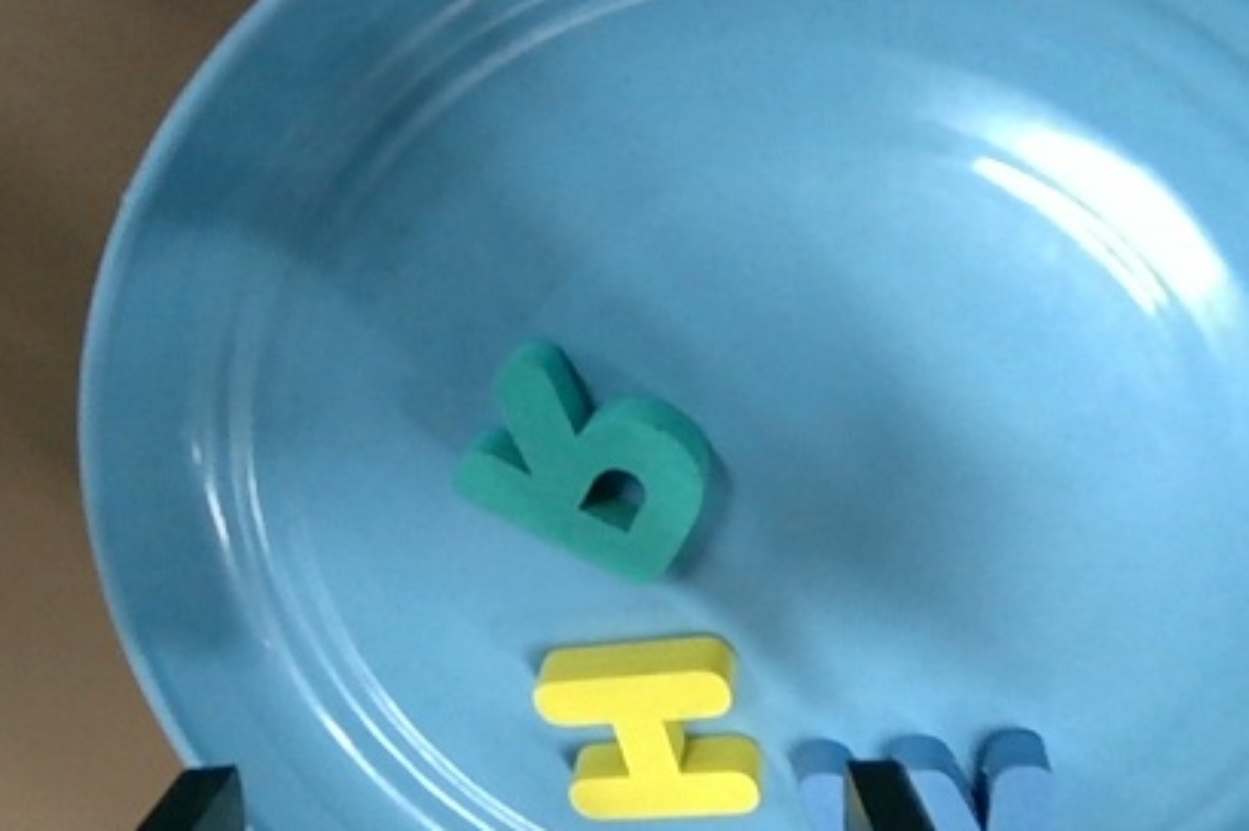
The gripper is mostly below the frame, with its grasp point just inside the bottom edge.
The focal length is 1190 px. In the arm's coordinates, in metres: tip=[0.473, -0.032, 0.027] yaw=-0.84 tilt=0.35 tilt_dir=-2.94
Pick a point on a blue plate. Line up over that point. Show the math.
Blue plate: pixel (1094, 248)
Spot straight below the gripper: (573, 703)
Gap right in the picture ≈ 0.066 m
Gap up in the picture ≈ 0.074 m
Picture right, in the arm's axes = (cos(yaw), sin(yaw)) = (cos(-0.84), sin(-0.84)) = (0.667, -0.745)
Picture up, in the arm's axes = (-sin(yaw), cos(yaw)) = (0.745, 0.667)
Move = gap right × picture right + gap up × picture up = 0.066 × (0.667, -0.745) + 0.074 × (0.745, 0.667) = (0.099, 0.000) m
Goal = tip + move = (0.473, -0.032) + (0.099, 0.000) = (0.572, -0.032) m
Distance to move = √(0.099² + 0.000²) = 0.099 m
Lined up to begin with (within 0.02 m)? 0.099 ≥ 0.02, so no
